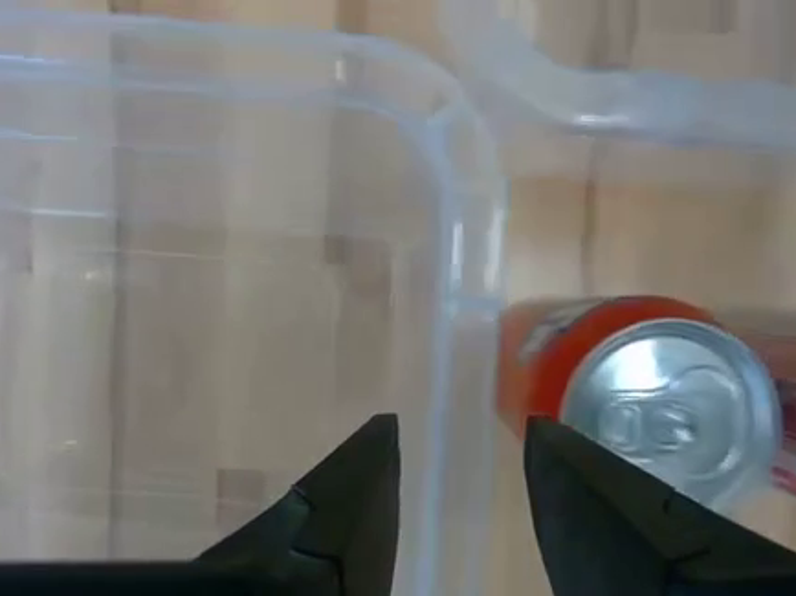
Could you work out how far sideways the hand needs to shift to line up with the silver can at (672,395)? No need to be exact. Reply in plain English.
Close to 2 inches to the right.

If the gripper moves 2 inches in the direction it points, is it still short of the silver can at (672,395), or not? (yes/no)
no

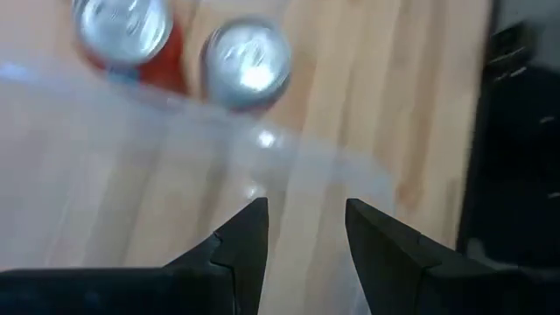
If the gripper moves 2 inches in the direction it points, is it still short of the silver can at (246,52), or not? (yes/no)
yes

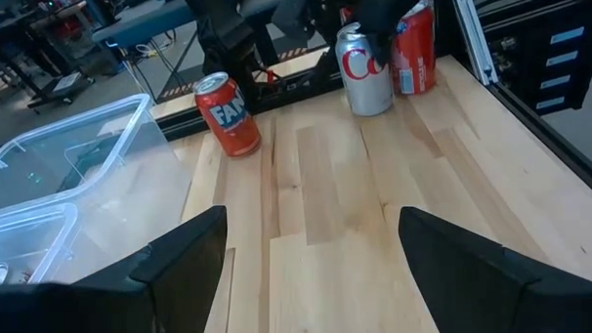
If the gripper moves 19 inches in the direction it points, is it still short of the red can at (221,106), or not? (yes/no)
no

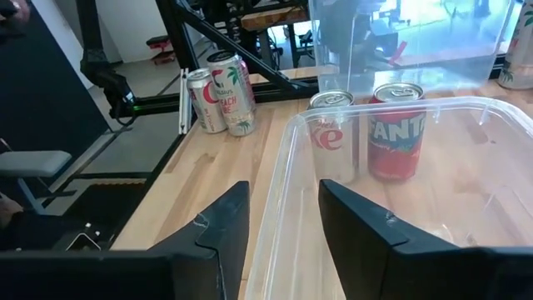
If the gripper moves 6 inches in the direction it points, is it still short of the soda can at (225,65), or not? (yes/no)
yes

